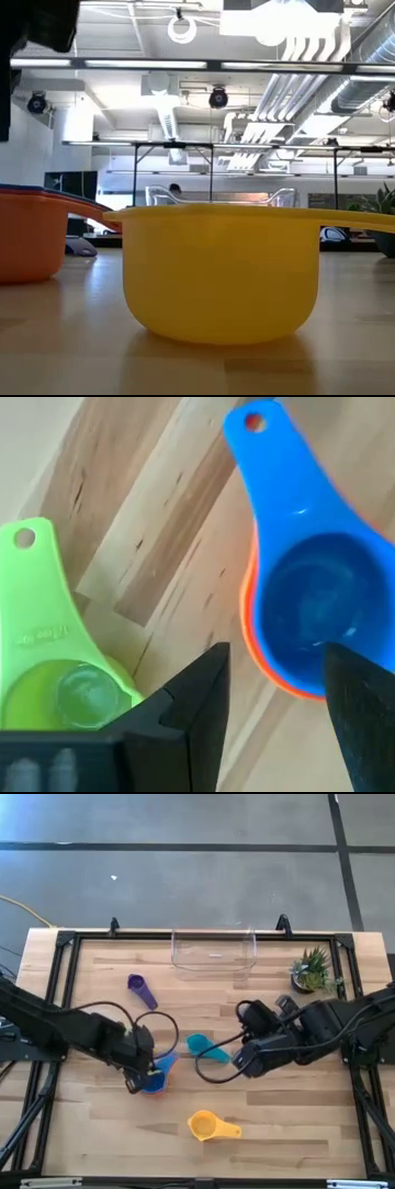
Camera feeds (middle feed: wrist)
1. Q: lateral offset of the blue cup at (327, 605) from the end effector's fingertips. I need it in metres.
For the blue cup at (327, 605): 0.03 metres to the right.
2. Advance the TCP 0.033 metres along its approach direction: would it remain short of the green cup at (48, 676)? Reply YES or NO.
YES
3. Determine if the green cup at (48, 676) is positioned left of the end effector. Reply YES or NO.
YES
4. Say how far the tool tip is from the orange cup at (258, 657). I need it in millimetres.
Looks like 50 millimetres.
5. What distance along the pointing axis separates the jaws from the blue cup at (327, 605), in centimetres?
8 centimetres.
